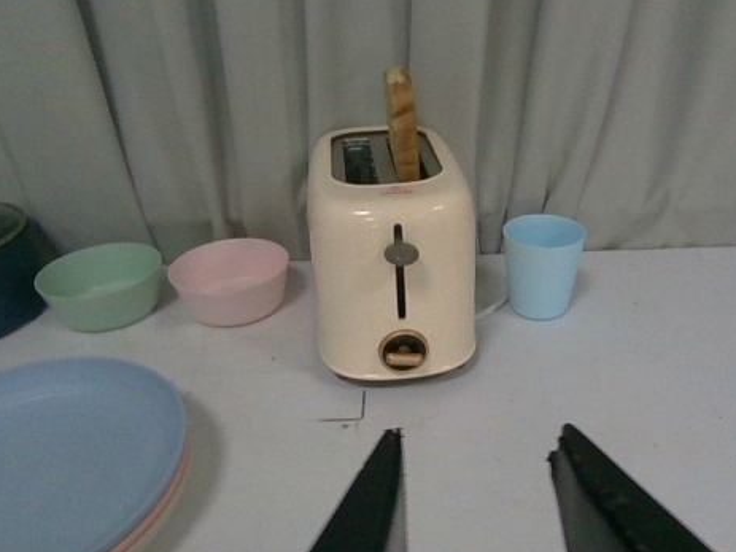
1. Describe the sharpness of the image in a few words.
Slightly soft and grainy
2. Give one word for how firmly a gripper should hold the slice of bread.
Gently
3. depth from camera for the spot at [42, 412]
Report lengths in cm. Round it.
50
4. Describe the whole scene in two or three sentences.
A cream-coloured toaster with a slice of bread sticking out of it stands on a white table in front of a pale grey curtain. Green and pink bowls and a stack of plates are to its left, and a light blue cup is to its right. Two dark gripper fingers reach in from the bottom of the view.
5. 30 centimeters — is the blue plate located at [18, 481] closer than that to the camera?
No
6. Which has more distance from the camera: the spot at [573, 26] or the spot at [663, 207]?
spot at [663, 207]
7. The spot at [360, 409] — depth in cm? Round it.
49
